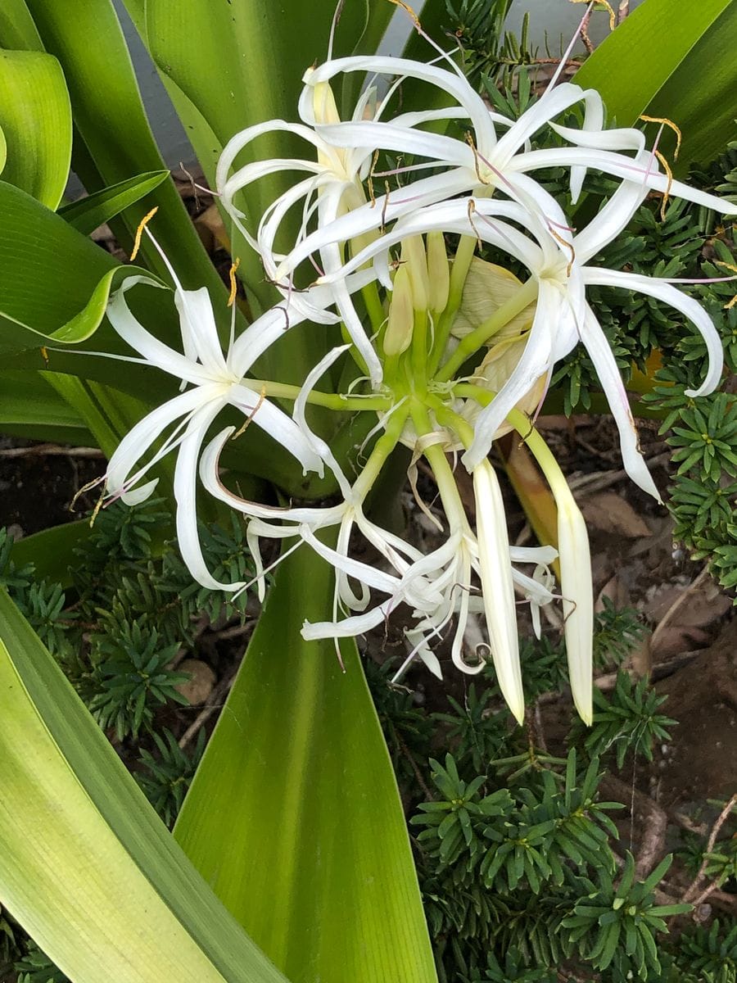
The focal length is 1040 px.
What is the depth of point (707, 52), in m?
0.54
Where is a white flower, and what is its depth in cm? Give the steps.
Position in the image: (553, 305)
Opposite edges: (427, 207), (707, 393)
Apparent span = √((707 - 427)² + (393 - 207)²) = 336 px
Physical span ≈ 13.0 cm
Depth = focal length × physical span / apparent span = 1040 × 13.0 / 336 = 40.2 cm
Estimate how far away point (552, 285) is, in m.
0.41
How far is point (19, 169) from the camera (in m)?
0.48
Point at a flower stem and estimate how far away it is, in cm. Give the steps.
Position in the image: (321, 396)
Opposite edges: (249, 385), (390, 407)
Apparent span = √((390 - 249)² + (407 - 385)²) = 143 px
Physical span ≈ 6.5 cm
Depth = focal length × physical span / apparent span = 1040 × 6.5 / 143 = 47.3 cm
